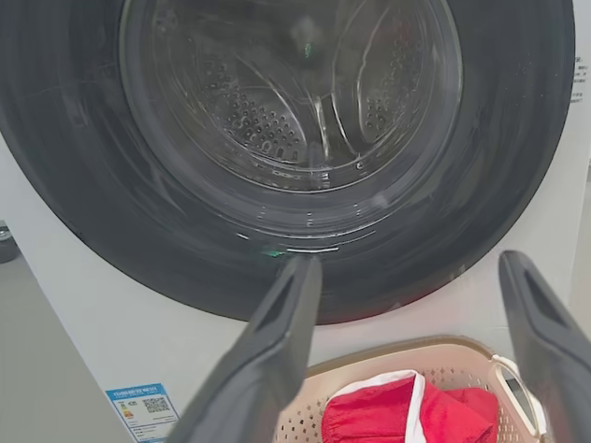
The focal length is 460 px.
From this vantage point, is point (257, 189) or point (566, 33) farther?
point (257, 189)

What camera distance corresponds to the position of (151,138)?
1.235 feet

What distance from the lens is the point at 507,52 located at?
1.032ft

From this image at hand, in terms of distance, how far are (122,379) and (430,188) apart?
0.37m

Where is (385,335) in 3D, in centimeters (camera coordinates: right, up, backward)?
(10.0, -12.7, -50.9)

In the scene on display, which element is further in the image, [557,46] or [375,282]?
[375,282]

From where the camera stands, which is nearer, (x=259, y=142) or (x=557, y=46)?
(x=557, y=46)

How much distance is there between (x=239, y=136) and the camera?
1.334 feet

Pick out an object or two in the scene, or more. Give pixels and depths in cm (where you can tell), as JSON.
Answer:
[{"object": "glass", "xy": [289, 55]}, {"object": "basket", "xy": [307, 437], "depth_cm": 48.2}]

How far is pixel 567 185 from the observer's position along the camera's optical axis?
0.39m

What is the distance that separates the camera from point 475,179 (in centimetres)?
36.5

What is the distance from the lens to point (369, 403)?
0.46m

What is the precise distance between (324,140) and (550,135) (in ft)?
0.63

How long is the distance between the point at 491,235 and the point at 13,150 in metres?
0.36

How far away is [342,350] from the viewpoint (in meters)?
0.52

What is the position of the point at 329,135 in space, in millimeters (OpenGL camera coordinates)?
(30, 77, -405)

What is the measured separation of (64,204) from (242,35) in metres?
0.18

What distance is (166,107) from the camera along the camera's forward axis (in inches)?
14.96
